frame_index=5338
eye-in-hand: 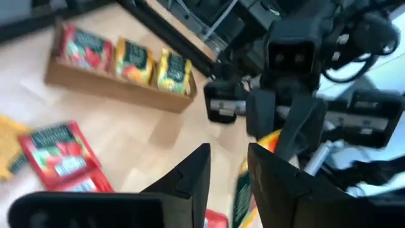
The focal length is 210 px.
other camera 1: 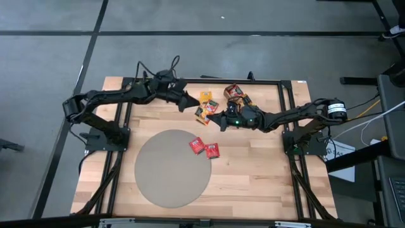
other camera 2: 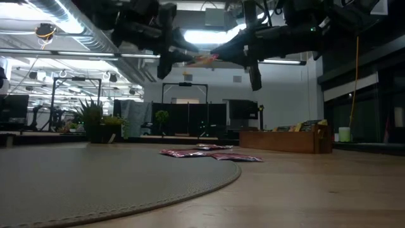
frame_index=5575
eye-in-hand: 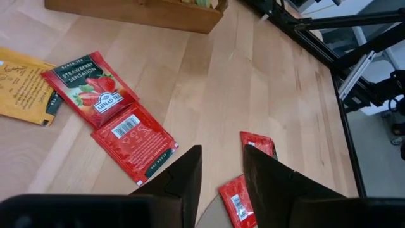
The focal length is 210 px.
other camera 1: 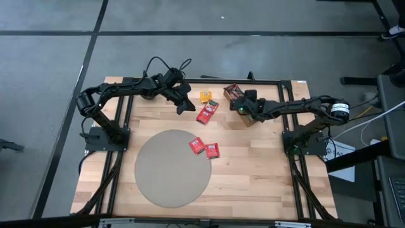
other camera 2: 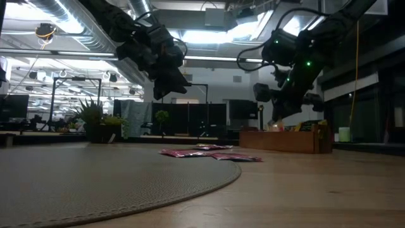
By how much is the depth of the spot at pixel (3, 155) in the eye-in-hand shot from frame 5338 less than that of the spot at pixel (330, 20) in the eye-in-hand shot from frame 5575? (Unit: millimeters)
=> 306 mm
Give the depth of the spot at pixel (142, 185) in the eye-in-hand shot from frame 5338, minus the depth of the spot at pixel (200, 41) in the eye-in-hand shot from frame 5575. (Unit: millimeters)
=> -53 mm
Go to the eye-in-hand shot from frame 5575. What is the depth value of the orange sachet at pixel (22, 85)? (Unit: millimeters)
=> 188 mm
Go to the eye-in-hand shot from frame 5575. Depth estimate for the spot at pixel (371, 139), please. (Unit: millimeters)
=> 2595 mm
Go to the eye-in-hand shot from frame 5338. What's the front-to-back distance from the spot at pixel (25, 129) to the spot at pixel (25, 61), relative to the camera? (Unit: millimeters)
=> 46 mm
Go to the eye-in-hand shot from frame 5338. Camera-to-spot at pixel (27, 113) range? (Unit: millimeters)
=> 258 mm
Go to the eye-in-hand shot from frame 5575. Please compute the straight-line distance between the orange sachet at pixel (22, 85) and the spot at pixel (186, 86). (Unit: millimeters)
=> 183 mm
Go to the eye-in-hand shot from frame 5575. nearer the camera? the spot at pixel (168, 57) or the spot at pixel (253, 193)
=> the spot at pixel (253, 193)
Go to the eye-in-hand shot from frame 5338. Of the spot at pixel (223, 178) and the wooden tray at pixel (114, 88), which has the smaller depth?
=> the wooden tray at pixel (114, 88)
